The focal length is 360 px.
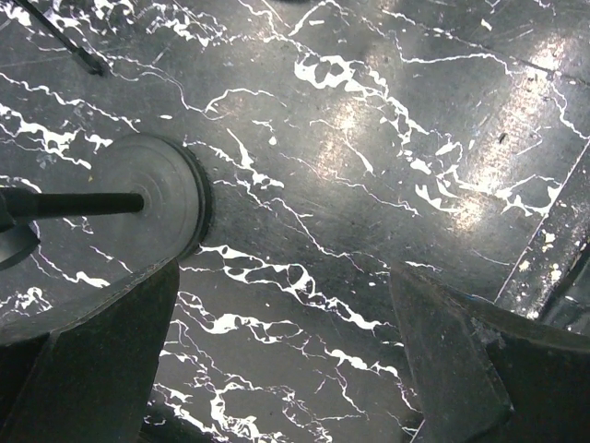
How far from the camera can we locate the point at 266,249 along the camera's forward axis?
0.291 metres

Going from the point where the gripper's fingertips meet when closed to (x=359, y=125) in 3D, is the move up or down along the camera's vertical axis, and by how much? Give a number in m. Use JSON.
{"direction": "up", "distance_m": 0.090}

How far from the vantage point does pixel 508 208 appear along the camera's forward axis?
245mm

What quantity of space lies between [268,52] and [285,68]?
19 millimetres

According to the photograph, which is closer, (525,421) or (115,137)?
(525,421)

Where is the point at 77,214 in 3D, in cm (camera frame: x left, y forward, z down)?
(13.7, 23.3, -0.6)

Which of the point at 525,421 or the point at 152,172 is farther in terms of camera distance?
the point at 152,172

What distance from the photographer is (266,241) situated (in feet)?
0.954

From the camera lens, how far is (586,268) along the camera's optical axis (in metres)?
0.241

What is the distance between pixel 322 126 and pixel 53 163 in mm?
254

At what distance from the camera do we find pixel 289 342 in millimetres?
296

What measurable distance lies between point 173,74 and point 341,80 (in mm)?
138

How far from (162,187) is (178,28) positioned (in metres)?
0.130

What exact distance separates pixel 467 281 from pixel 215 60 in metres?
0.254

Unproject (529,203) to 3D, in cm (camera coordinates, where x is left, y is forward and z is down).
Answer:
(-16.3, 24.2, -1.4)

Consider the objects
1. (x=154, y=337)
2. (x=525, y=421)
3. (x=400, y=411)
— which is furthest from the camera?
(x=400, y=411)

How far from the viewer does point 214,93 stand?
0.288m

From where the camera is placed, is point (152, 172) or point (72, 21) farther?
point (72, 21)

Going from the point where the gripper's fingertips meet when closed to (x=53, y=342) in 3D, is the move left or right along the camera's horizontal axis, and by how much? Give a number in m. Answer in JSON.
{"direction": "left", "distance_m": 0.044}

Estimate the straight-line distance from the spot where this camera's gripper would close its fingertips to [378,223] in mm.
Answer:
138

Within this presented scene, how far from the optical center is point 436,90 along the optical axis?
0.814ft

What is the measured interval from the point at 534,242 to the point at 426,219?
0.073 metres

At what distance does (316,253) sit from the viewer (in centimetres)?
28.2

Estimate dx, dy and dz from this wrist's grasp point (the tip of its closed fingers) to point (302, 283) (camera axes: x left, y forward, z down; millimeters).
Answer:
(-13, 138, 29)

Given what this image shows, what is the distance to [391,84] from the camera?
0.255m

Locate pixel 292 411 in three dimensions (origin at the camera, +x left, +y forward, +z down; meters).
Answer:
(-0.004, 0.302, 0.157)

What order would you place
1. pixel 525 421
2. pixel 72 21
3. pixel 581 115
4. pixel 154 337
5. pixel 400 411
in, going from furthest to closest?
pixel 72 21, pixel 400 411, pixel 581 115, pixel 154 337, pixel 525 421
